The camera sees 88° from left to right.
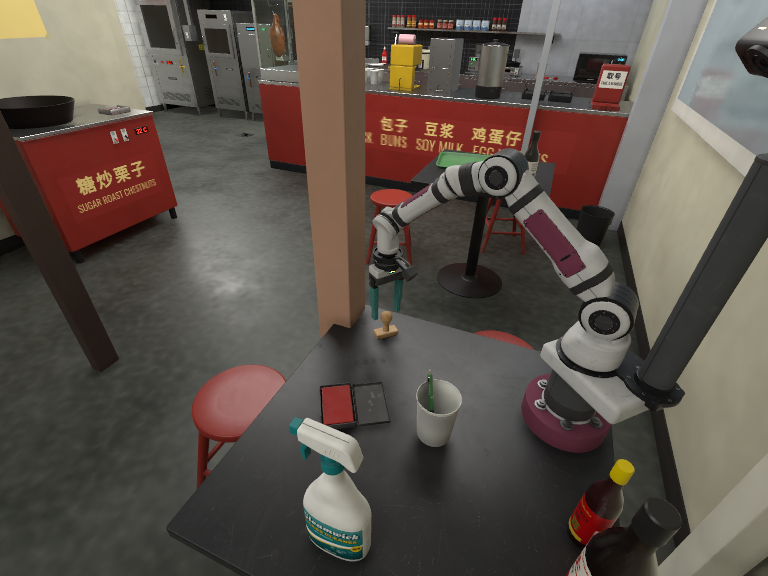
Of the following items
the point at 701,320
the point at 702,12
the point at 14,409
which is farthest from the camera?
the point at 702,12

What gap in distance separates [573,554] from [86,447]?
1.773 m

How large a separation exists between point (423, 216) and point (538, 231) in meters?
2.907

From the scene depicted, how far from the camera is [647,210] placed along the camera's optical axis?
265.2 cm

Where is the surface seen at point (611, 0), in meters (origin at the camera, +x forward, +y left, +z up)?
(4.626, -2.663, 3.366)

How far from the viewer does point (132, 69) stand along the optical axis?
3.323m

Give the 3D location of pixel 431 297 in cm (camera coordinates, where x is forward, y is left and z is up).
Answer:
(249.2, -30.0, -6.0)

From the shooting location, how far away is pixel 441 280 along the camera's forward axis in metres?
2.641

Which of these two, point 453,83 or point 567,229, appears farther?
point 453,83

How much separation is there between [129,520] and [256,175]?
3628mm

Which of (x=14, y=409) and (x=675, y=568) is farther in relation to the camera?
(x=14, y=409)

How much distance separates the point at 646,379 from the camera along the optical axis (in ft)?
2.175

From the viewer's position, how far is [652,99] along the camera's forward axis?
2836 millimetres

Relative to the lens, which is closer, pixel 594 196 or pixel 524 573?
pixel 524 573

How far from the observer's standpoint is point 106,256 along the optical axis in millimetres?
2805

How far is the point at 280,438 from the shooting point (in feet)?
2.596

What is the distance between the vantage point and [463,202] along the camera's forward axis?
3.824 m

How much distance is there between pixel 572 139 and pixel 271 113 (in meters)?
2.959

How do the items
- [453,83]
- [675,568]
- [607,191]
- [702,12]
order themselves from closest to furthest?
[675,568], [702,12], [607,191], [453,83]

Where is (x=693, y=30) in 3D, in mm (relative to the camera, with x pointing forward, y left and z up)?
(2576, -2017, 1679)

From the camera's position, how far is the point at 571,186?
342.7cm

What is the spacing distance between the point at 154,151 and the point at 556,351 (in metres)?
3.279

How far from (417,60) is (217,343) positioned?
3.071 m
